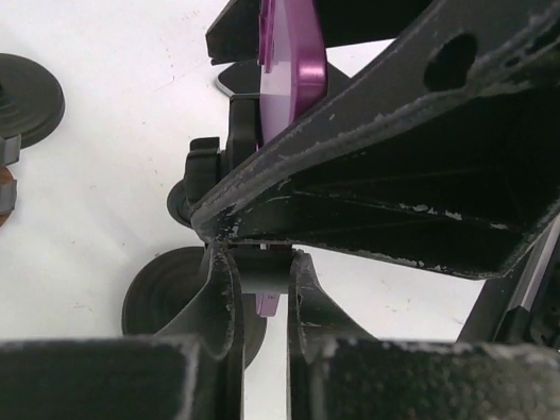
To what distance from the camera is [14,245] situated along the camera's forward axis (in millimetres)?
322

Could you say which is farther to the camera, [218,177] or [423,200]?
[218,177]

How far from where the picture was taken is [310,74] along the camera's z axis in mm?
88

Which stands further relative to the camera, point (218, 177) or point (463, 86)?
point (218, 177)

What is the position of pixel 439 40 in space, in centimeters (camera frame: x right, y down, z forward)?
(2.5, -2.6, 6.4)

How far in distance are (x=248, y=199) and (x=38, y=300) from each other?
0.912 feet

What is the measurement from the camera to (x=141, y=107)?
16.70 inches

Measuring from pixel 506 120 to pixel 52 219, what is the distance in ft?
1.146

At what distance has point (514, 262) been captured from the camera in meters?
0.099

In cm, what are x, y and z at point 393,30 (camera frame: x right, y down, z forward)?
(4.3, -6.8, 15.5)

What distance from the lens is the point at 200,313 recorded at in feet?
0.294

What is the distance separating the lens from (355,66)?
55.7cm

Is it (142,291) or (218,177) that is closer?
(218,177)

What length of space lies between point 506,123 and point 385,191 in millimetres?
28

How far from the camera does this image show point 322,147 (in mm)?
82

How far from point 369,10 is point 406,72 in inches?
3.62

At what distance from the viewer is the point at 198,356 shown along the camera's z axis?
4.3 cm

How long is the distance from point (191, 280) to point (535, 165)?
29.2 centimetres

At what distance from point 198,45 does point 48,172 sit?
240mm

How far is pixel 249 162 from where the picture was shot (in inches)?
3.92

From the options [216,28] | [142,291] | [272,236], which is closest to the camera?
[272,236]

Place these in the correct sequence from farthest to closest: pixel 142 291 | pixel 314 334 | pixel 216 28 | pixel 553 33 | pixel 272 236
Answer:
pixel 142 291
pixel 216 28
pixel 272 236
pixel 314 334
pixel 553 33

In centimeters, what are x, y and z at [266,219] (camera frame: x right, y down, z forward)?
(-0.4, 0.2, 11.0)
